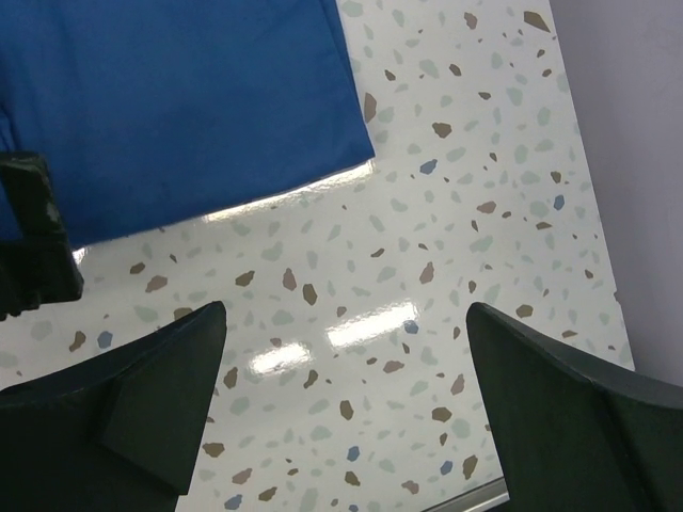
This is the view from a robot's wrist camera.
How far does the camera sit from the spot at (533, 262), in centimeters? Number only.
43
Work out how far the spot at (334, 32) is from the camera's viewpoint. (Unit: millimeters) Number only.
377
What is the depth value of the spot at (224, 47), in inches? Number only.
14
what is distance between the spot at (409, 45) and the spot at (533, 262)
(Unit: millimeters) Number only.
247
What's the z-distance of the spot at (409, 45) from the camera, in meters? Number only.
0.39
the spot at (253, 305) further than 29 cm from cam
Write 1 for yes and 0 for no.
1
